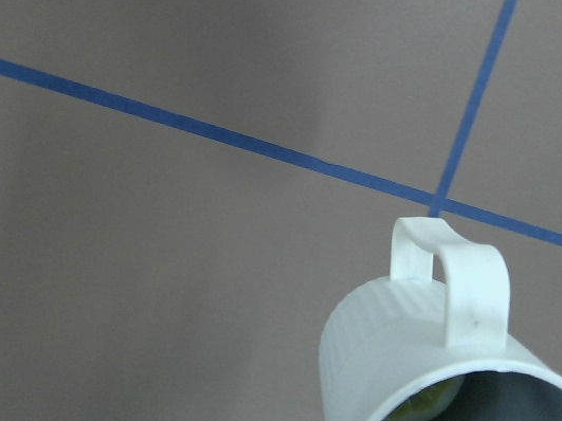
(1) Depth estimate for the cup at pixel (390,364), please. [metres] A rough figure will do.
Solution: 0.16 metres
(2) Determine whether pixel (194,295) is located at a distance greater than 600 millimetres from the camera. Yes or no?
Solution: no
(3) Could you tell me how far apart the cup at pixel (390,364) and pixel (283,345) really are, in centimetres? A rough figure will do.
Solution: 24 centimetres
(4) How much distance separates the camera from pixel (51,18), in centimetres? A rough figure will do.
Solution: 32 centimetres
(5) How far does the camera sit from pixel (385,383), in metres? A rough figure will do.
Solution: 0.15 metres
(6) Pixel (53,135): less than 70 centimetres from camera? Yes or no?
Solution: yes
